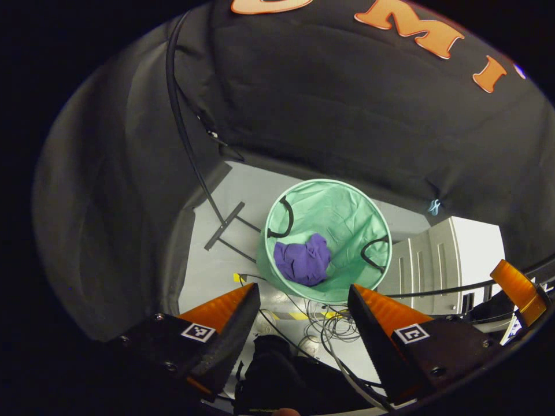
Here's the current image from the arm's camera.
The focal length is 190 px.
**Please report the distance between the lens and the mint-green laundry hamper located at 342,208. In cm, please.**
Maybe 64.5 centimetres.

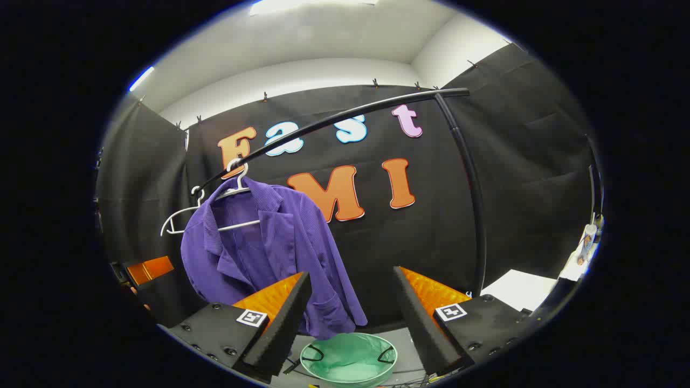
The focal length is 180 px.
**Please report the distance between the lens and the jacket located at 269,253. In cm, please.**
Maybe 39.8 centimetres.

